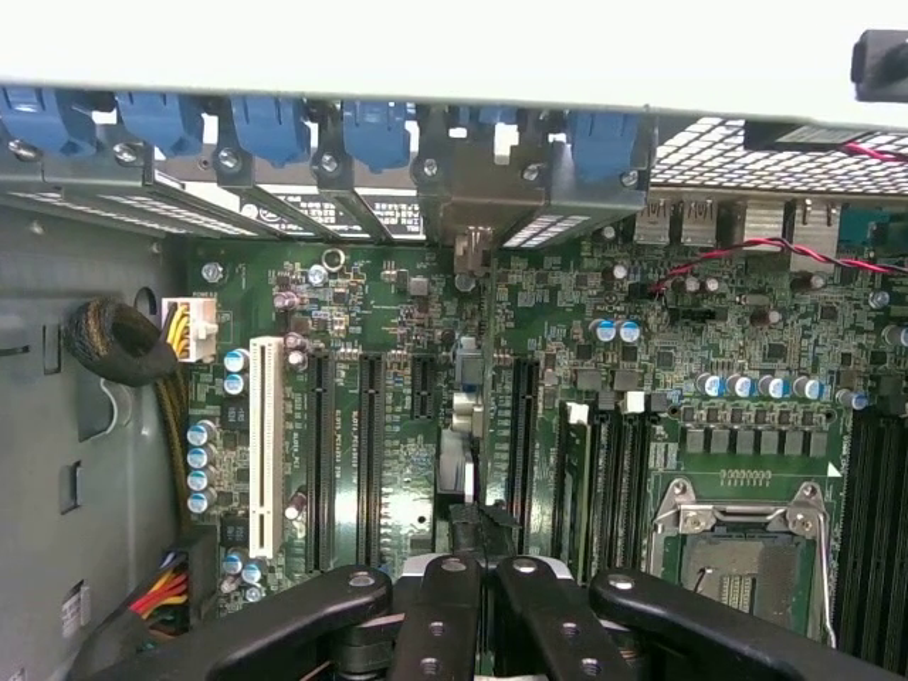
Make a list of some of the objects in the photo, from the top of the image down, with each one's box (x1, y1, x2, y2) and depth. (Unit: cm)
blue plastic clip: [0, 87, 96, 157]; 9.8 cm
blue plastic clip: [116, 92, 203, 157]; 10.0 cm
blue plastic clip: [231, 96, 311, 167]; 10.0 cm
blue plastic clip: [342, 101, 410, 173]; 10.1 cm
blue plastic clip: [566, 112, 638, 182]; 10.0 cm
green motherboard: [189, 236, 908, 638]; 22.7 cm
white power connector: [162, 298, 218, 363]; 20.5 cm
white PCI slot: [248, 336, 284, 559]; 21.1 cm
black memory slot: [356, 353, 386, 566]; 22.6 cm
black expansion slot: [306, 353, 335, 570]; 22.2 cm
black expansion slot: [411, 355, 437, 420]; 22.3 cm
black memory slot: [506, 358, 539, 553]; 22.4 cm
black memory slot: [552, 402, 570, 562]; 23.1 cm
black expansion slot: [834, 410, 908, 675]; 23.6 cm
black expansion slot: [587, 411, 651, 573]; 22.8 cm

